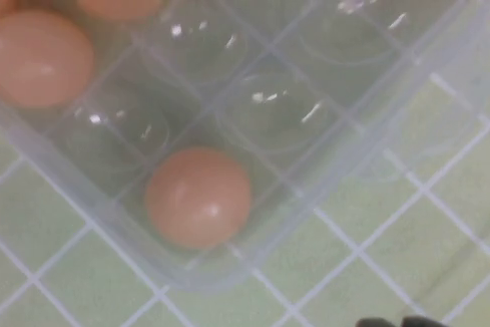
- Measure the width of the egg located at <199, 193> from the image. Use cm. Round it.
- It's about 4 centimeters across.
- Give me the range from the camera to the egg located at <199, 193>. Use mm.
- Around 249 millimeters.
